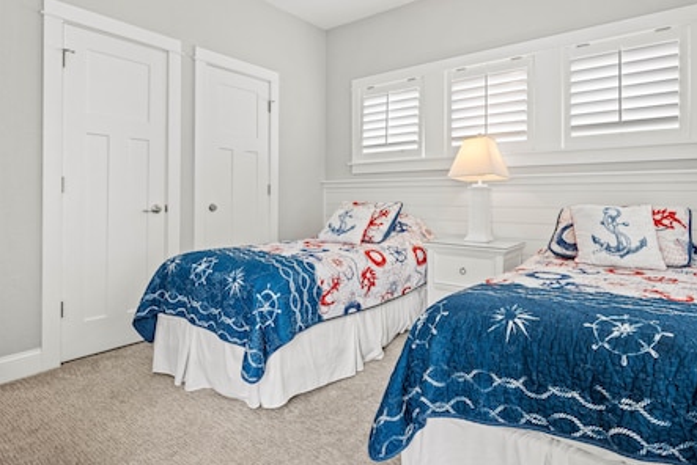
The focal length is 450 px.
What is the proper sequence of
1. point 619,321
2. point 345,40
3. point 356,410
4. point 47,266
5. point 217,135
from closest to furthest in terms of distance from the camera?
point 619,321 → point 356,410 → point 47,266 → point 217,135 → point 345,40

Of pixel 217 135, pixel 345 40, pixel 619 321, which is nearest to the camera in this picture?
pixel 619 321

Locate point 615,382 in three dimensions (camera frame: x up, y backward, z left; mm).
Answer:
(-389, -1137, -699)

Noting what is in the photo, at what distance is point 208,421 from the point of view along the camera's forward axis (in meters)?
2.15

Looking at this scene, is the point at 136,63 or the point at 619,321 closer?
the point at 619,321

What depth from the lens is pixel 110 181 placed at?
308 centimetres

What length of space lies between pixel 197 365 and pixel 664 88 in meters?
3.21

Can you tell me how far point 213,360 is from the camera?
2456 millimetres

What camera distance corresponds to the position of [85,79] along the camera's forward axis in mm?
2918

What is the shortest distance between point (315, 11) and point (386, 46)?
0.75 meters

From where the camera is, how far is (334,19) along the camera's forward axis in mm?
4268

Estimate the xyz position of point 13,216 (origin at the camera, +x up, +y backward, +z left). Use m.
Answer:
(0.10, -2.67, 1.90)

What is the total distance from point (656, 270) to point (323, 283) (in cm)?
167

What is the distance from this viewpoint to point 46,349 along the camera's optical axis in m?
2.82

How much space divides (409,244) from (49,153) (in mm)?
2375

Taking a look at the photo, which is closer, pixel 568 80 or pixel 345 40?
pixel 568 80

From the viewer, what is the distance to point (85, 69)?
2.92 meters

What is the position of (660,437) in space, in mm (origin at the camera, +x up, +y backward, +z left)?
(-505, -1079, -771)

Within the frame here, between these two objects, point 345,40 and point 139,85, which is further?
point 345,40

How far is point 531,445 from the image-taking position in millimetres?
1306

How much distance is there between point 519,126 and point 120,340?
3.23 m

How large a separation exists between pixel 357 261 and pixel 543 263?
3.52 ft

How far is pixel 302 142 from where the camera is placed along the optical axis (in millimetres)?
4391
